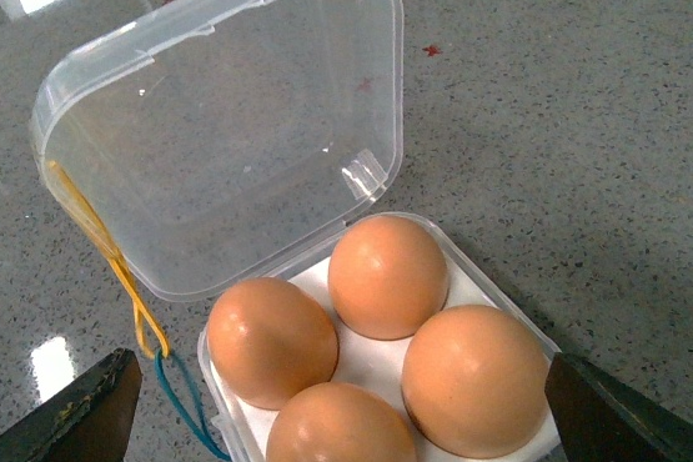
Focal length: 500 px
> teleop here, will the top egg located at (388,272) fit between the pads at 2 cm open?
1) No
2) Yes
1
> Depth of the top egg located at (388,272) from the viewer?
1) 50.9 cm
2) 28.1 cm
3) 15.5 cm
3
